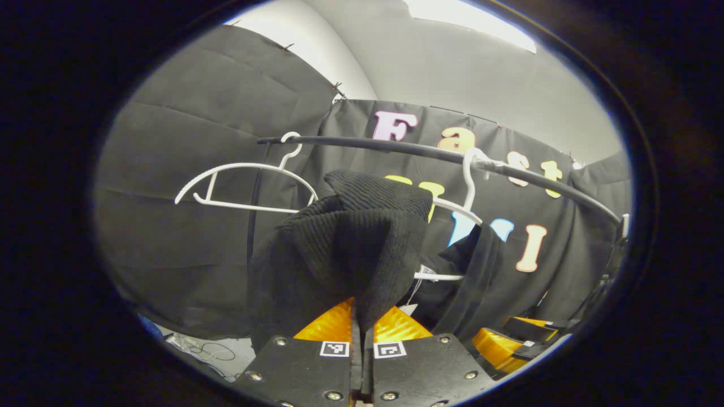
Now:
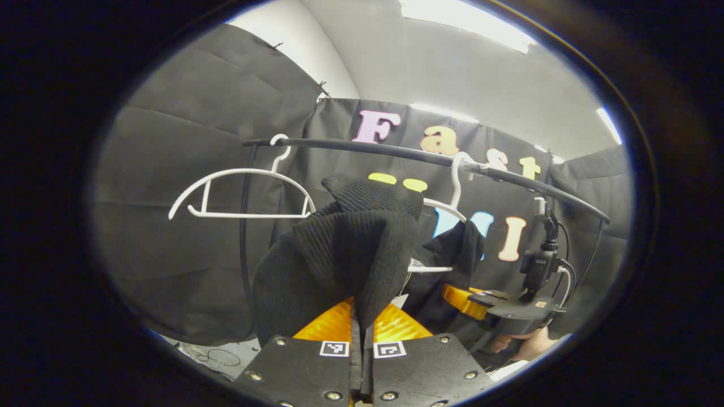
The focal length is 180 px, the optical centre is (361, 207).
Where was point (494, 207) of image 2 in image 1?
[514, 214]
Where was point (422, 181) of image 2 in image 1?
[439, 185]
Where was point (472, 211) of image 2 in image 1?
[492, 217]
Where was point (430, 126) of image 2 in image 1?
[448, 128]
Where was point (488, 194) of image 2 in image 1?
[508, 200]
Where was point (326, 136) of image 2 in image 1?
[340, 136]
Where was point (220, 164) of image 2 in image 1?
[230, 160]
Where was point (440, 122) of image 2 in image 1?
[458, 124]
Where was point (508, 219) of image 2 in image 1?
[528, 227]
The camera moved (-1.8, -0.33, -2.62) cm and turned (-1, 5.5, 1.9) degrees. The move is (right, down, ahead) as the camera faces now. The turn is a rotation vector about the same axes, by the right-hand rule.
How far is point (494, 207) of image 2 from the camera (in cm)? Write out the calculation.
Same point in image 1: (514, 214)
Lens distortion: too large to triangulate
Depth by eye ≈ 80.4 cm
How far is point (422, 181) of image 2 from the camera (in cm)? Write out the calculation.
Same point in image 1: (439, 185)
Lens distortion: small
With the camera's turn undone = (439, 185) rotated by (1, -5.5, -1.9) degrees = (419, 180)
Disparity in x = 419 − 422 = -3 px, too small to triangulate
Depth by eye ≈ 96.5 cm
